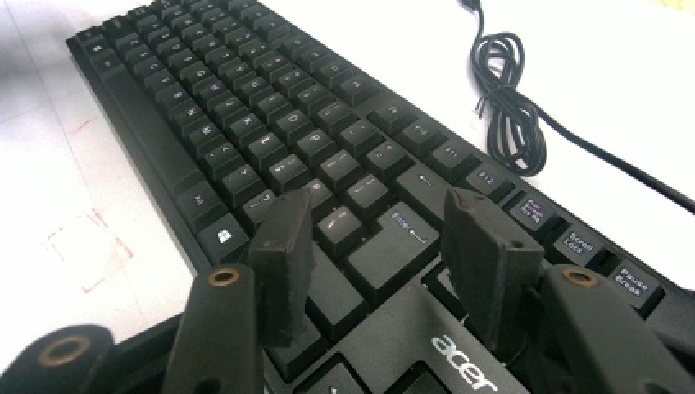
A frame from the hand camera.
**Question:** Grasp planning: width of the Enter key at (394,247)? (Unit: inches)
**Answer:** 0.8 inches

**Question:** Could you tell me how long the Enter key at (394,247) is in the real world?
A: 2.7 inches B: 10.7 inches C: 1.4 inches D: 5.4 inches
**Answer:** C

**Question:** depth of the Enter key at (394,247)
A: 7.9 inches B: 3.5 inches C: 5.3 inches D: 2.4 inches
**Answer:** C

